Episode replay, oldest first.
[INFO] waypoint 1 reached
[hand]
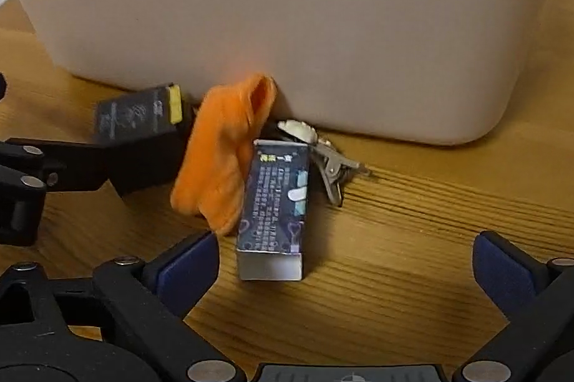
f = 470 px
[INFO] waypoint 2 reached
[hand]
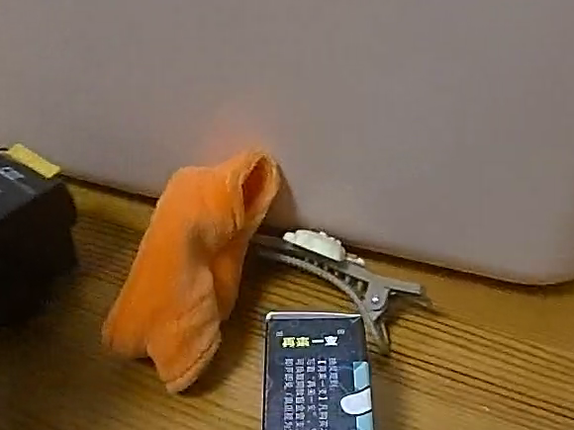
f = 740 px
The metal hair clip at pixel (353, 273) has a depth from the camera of 21.1 cm.
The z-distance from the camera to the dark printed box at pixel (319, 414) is 14.3 cm.
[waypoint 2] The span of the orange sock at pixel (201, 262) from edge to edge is 3.0 cm.
